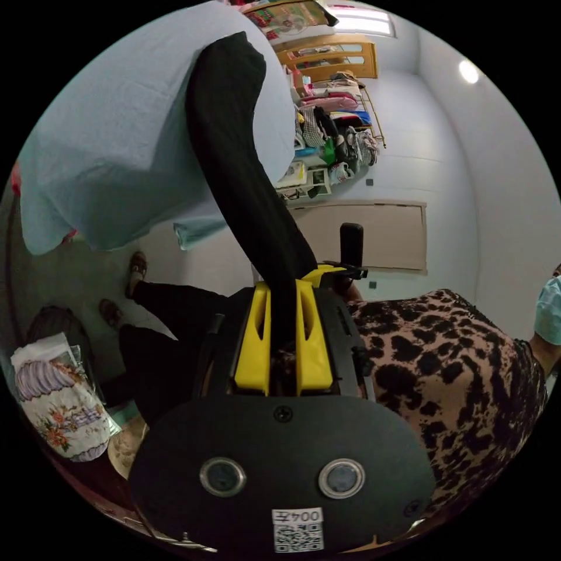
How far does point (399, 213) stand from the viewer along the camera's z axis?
5.197ft

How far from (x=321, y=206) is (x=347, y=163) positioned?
0.63 meters

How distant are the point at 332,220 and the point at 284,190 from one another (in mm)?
694

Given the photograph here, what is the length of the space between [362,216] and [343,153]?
2.541ft

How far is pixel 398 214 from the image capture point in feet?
5.23

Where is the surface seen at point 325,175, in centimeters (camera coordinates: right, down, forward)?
(46.4, -121.5, 156.0)

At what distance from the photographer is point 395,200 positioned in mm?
1577

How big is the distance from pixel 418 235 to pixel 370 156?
1.08 metres

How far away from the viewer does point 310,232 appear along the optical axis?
2.03 meters

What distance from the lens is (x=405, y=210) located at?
5.060 ft

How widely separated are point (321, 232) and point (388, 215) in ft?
2.89

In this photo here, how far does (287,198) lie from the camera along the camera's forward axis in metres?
1.86

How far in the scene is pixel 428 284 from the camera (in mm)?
1604

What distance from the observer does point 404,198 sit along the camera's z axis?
1525 millimetres

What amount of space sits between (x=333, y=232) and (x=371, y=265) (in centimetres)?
62.1

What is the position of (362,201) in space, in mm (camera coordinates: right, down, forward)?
(958, -1027, 1738)

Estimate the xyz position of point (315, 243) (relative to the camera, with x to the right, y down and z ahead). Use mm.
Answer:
(397, -521, 2029)

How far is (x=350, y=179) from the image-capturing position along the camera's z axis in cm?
172.7
